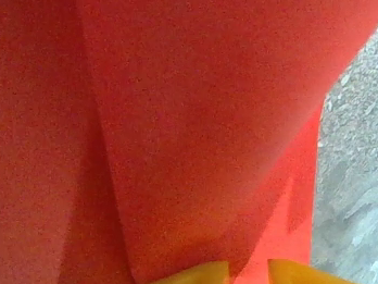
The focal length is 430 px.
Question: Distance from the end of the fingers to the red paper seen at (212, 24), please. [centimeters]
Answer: Around 5.7 centimeters.

